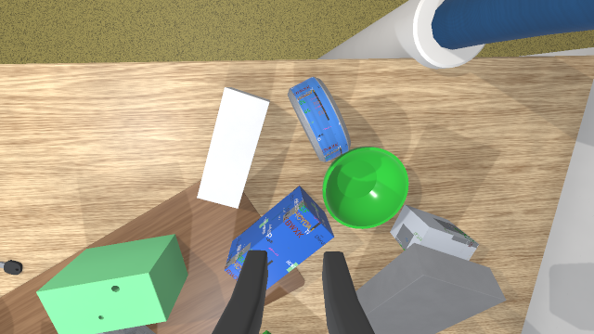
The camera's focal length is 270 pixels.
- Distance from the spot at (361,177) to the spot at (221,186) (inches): 6.9 inches
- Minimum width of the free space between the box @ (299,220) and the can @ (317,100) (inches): 1.9 inches
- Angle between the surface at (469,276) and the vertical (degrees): 24 deg
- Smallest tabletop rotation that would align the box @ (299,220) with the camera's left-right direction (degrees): 41 deg
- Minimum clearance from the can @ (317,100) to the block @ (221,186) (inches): 0.8 inches
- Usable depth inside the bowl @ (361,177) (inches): 1.4 inches
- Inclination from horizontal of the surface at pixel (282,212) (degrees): 90 deg
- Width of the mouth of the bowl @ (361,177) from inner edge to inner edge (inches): 3.7 inches
